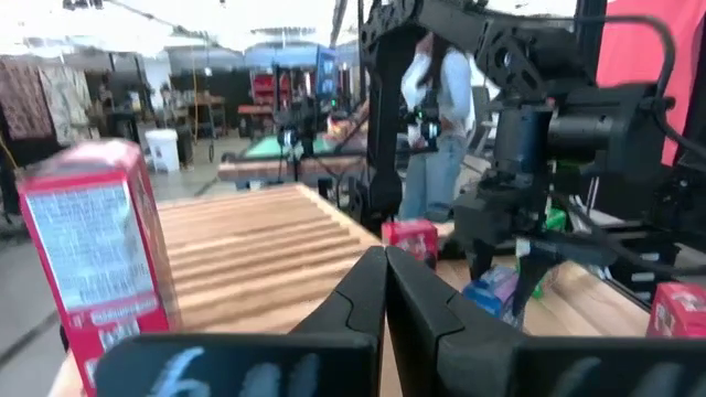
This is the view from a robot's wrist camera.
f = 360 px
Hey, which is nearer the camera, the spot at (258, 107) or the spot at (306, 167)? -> The spot at (306, 167)
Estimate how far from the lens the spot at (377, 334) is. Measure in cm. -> 6 cm
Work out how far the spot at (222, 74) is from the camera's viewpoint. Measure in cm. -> 478 cm
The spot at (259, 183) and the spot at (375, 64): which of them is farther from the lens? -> The spot at (259, 183)
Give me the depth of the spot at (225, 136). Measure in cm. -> 496 cm
